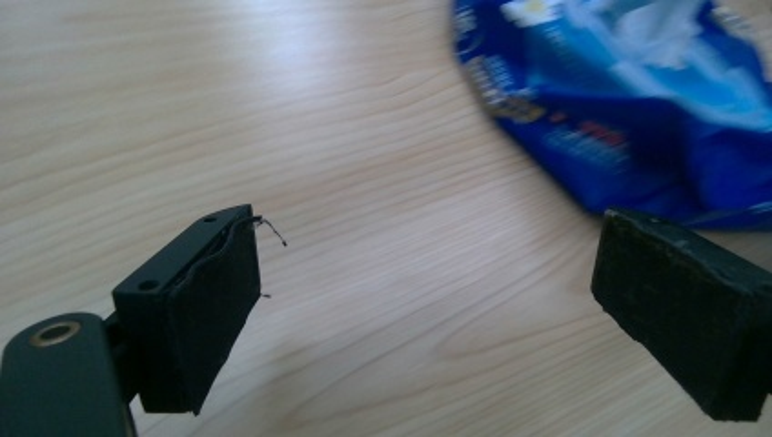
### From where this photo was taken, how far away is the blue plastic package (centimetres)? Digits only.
14.0

